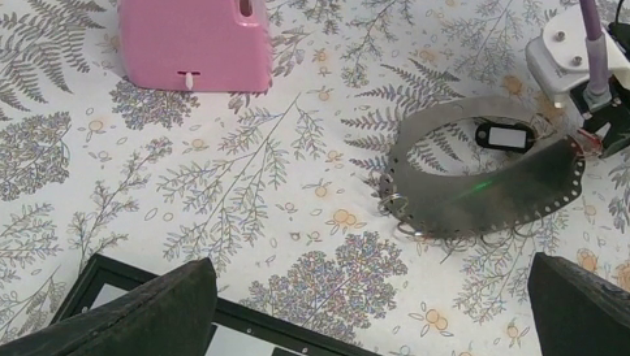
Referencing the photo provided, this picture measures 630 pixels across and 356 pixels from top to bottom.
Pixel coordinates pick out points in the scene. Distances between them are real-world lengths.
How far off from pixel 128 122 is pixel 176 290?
0.327 metres

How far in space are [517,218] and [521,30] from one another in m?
0.228

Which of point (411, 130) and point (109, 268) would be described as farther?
point (411, 130)

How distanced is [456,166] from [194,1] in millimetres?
226

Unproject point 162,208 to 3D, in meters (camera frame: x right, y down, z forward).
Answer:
(-0.102, 0.021, 0.395)

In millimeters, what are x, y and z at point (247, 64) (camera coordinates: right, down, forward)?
(-48, -84, 427)

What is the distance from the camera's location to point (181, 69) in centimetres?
42.8

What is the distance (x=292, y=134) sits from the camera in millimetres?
437

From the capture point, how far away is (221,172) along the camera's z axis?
414 millimetres

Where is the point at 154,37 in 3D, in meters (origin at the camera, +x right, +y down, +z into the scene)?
(-0.109, -0.097, 0.404)

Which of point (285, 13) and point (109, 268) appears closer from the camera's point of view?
point (109, 268)

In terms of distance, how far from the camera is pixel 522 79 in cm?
49.7

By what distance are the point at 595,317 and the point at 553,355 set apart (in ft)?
0.095

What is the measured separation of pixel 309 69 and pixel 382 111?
0.070 meters

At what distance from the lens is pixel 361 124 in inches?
17.73

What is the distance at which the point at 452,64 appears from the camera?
1.626ft

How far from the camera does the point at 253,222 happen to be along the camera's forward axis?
397 millimetres

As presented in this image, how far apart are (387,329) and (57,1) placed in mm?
366

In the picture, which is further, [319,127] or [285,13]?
[285,13]

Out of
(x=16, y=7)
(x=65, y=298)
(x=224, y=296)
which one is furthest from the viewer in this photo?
(x=16, y=7)

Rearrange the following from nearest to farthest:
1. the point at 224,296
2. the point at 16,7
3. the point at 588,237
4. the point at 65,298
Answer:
1. the point at 65,298
2. the point at 224,296
3. the point at 588,237
4. the point at 16,7

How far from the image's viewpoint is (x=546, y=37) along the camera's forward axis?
12.67 inches

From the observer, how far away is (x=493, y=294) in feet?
1.270
